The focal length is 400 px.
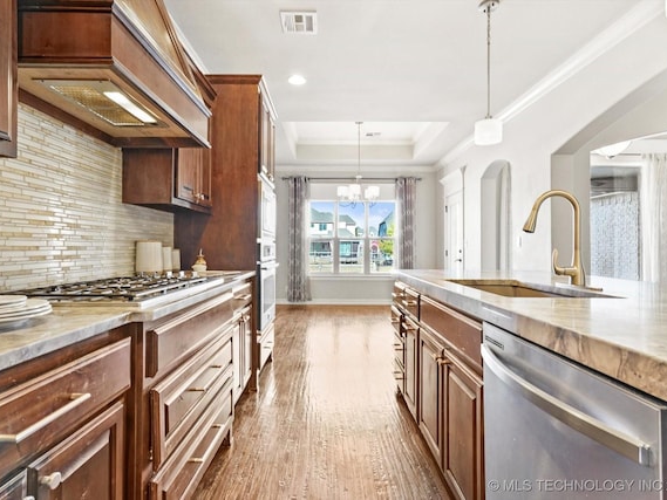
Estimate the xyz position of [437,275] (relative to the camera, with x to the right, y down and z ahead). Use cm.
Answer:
(66, 16, 255)

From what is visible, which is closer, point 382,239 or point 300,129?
point 300,129

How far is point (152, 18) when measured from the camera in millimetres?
1779

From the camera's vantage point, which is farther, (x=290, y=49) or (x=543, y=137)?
(x=543, y=137)

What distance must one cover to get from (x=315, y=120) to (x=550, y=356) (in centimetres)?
475

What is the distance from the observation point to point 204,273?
2.78 metres

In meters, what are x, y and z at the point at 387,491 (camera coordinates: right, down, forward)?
(0.24, 1.10, 1.83)

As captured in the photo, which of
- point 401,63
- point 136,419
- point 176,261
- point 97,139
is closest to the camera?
point 136,419

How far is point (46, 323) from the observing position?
96 centimetres

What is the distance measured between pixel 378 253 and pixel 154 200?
612 cm

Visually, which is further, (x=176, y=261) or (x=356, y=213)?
(x=356, y=213)

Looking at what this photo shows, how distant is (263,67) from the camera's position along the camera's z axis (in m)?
3.60

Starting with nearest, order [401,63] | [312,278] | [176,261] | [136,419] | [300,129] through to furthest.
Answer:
[136,419]
[176,261]
[401,63]
[300,129]
[312,278]

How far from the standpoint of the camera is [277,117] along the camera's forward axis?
506 centimetres

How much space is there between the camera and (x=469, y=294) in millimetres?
1468

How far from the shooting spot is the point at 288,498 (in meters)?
1.76

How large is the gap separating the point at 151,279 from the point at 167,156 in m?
0.80

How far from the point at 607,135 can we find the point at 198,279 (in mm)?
3995

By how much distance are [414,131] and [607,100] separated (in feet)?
12.9

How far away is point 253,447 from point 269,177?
2.29 meters

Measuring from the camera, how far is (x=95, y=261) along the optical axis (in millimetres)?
2139

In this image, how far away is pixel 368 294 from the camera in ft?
26.5

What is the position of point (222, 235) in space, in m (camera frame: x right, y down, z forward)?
(-0.88, -0.11, 3.15)
